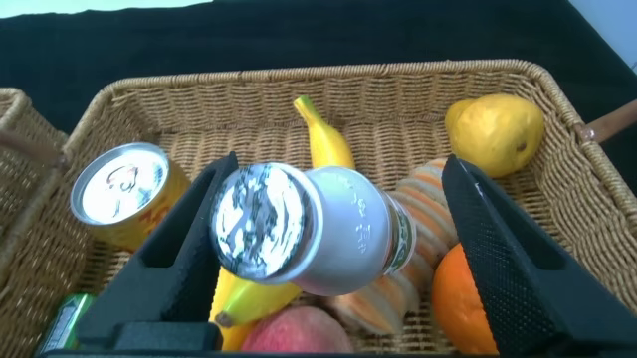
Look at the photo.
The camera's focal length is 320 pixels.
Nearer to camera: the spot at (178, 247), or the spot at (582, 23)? spot at (178, 247)
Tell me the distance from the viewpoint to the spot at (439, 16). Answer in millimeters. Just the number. 464
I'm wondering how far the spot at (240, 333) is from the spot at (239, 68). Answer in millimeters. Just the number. 340
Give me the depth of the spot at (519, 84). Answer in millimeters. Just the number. 291
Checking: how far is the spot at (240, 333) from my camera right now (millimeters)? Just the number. 196
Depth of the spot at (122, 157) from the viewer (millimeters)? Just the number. 206
